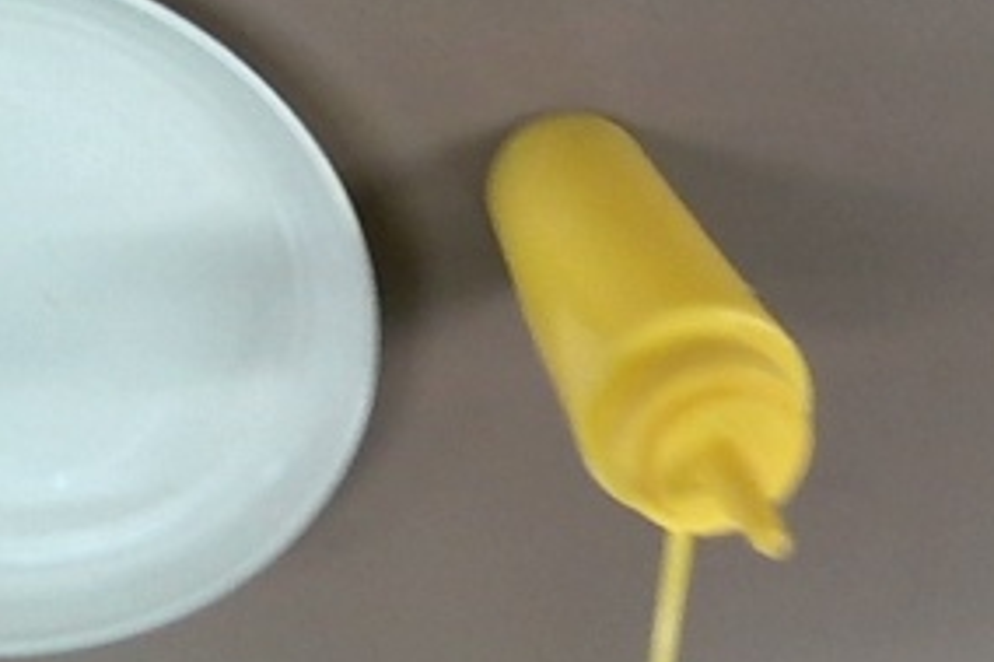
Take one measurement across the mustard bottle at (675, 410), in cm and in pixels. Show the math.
Physical size ≈ 4.8 cm
Edge pixels: (575, 438), (811, 373)
Apparent size = √((811 − 575)² + (438 − 373)²) = 245 px
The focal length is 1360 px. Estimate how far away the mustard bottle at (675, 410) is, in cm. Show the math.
Depth = focal length × physical size / apparent size = 1360 × 4.8 / 245 = 26.6 cm
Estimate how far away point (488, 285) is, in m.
0.398
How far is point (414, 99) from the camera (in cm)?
36.8
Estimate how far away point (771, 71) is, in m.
0.390
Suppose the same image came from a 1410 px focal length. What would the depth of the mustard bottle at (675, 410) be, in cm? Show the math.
Depth = focal length × physical size / apparent size = 1410 × 4.8 / 245 = 27.6 cm
